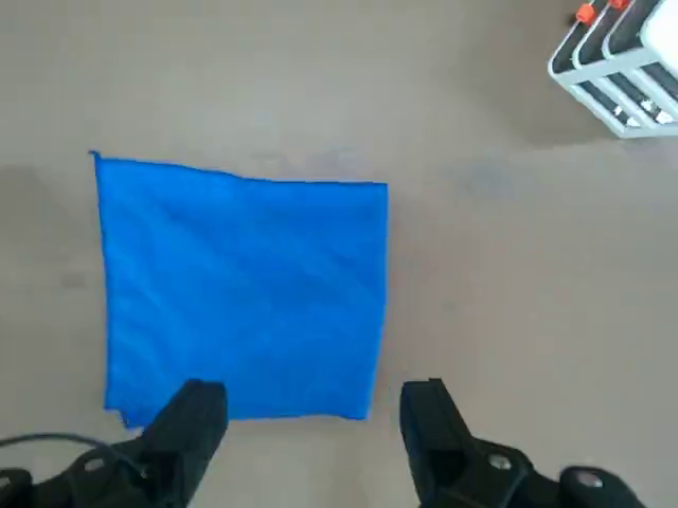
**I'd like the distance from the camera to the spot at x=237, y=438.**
0.612 m

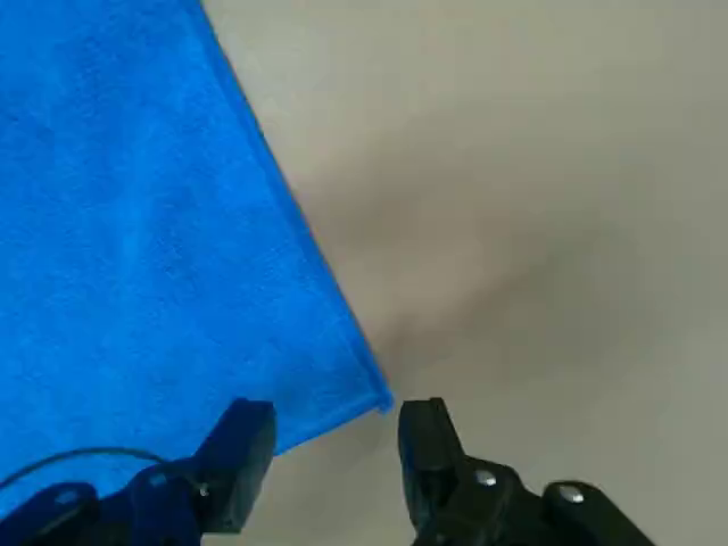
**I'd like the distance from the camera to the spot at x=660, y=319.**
0.182 m

